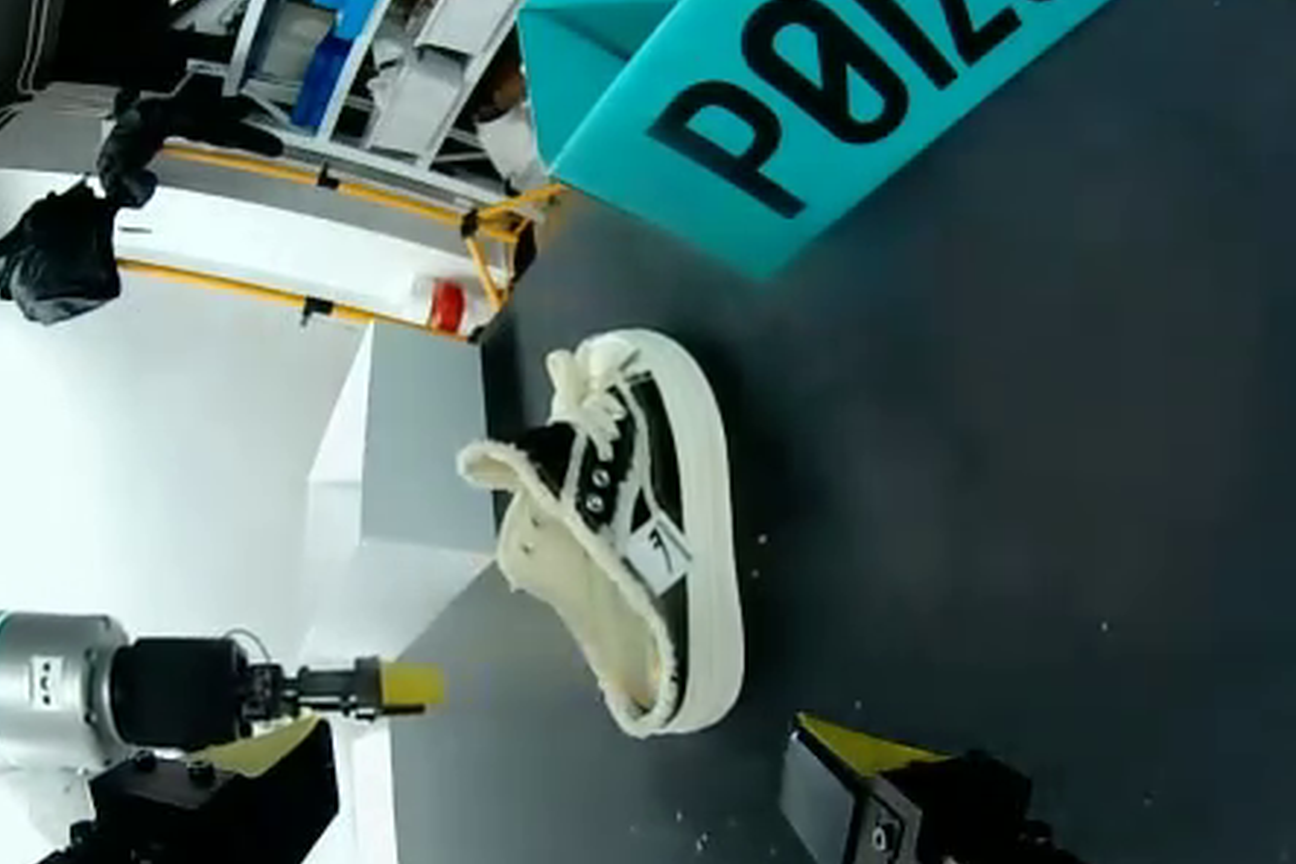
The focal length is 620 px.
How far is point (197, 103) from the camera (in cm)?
151.0
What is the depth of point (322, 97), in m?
1.795
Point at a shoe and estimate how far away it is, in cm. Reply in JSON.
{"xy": [614, 529], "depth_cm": 32.2}
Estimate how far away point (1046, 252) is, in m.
0.188
